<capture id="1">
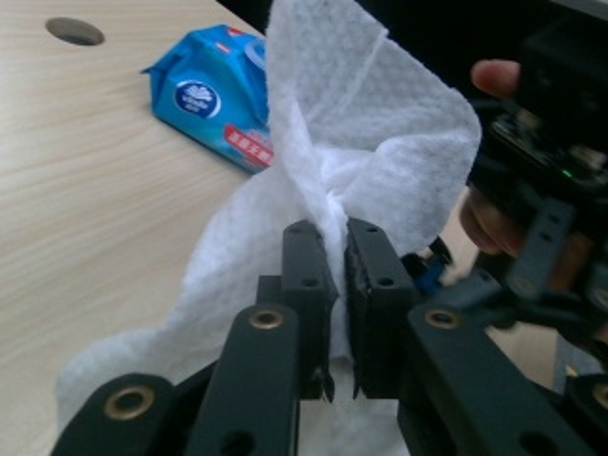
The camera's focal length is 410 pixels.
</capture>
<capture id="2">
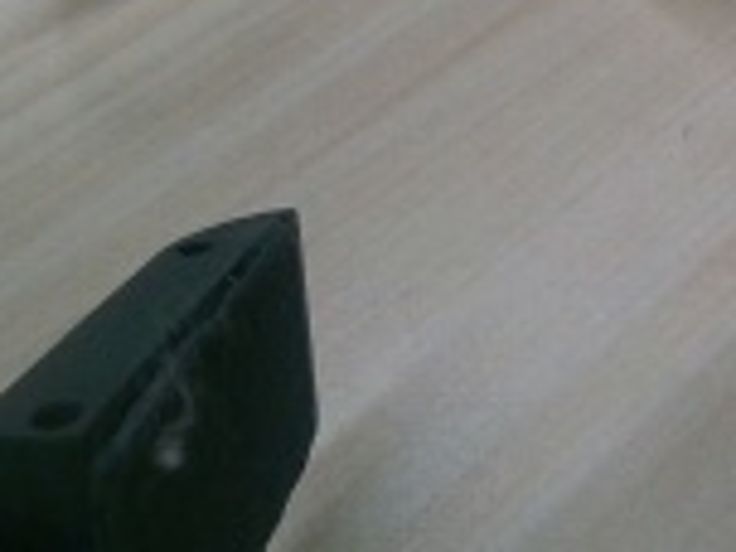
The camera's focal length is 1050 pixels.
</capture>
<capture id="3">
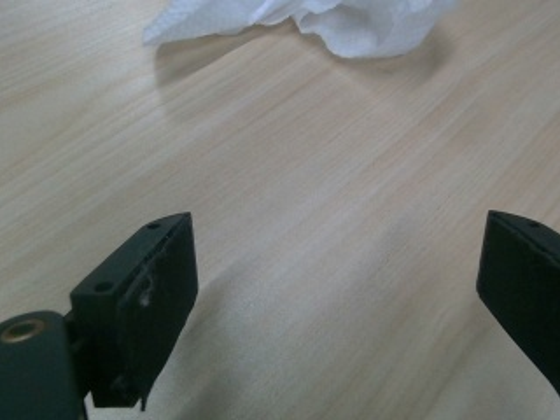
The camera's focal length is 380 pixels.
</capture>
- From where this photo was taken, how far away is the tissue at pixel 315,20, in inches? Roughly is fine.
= 7
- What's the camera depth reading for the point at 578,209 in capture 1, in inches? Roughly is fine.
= 6
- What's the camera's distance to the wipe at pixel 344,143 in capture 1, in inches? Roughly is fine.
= 6
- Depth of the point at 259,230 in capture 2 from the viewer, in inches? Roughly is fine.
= 4
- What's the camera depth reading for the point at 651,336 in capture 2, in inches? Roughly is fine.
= 5
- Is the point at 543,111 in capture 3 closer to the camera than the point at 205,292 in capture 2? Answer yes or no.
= no
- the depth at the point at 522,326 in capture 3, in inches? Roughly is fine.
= 3
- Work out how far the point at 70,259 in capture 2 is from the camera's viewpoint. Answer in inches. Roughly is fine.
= 5
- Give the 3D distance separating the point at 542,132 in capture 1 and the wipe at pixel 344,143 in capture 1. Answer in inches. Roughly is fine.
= 3
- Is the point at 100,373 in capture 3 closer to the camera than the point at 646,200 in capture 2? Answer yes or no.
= yes
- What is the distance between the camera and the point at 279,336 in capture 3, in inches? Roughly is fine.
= 4
